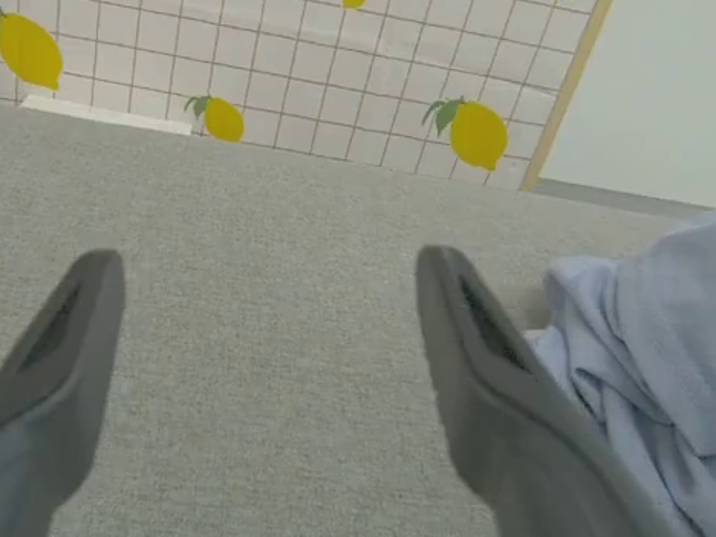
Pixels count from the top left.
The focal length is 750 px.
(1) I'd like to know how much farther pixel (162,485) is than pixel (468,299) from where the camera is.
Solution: 5.2 inches
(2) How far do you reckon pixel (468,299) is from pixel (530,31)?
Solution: 36.2 inches
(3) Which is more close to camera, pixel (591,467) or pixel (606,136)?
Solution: pixel (591,467)
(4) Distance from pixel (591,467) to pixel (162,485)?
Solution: 7.2 inches
